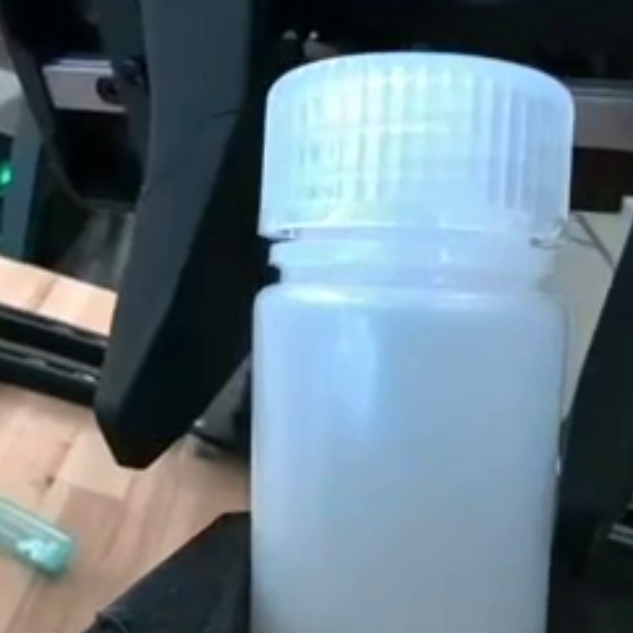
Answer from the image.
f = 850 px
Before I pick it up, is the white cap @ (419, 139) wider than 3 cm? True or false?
false

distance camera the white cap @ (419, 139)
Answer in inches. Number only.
3

